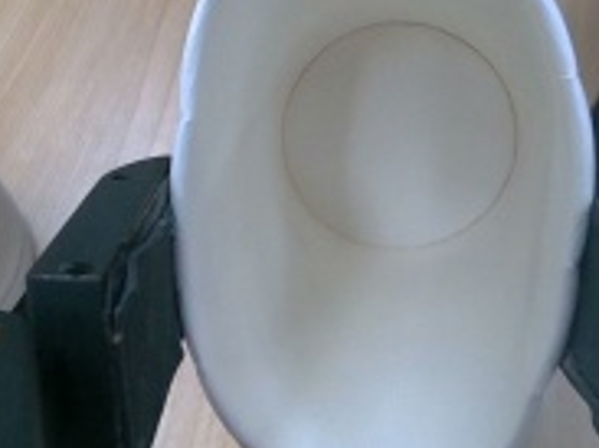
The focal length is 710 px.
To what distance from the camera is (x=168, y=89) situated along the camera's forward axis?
29.0 centimetres

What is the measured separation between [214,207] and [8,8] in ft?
0.825

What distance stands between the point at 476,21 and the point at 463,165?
0.025 meters

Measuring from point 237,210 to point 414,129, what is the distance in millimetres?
35

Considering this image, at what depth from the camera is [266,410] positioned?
0.100 metres

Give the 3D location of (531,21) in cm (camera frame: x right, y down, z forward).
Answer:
(3.2, -2.8, 9.7)

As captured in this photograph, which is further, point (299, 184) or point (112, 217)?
point (299, 184)

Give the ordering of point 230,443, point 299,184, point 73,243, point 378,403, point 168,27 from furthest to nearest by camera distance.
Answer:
point 168,27 → point 230,443 → point 299,184 → point 378,403 → point 73,243

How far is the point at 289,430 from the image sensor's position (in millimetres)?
100

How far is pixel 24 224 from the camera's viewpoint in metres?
0.251

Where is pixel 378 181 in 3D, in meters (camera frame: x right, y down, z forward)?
(0.014, -0.007, 0.125)

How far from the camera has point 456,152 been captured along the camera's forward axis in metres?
0.120

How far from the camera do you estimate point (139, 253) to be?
8.3cm

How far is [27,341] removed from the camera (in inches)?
2.81

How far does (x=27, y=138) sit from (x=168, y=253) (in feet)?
0.677

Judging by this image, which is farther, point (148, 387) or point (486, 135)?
point (486, 135)

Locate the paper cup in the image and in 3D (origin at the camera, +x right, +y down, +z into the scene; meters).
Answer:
(378,204), at (0.014, -0.004, 0.126)

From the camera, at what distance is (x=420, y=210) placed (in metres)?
0.125
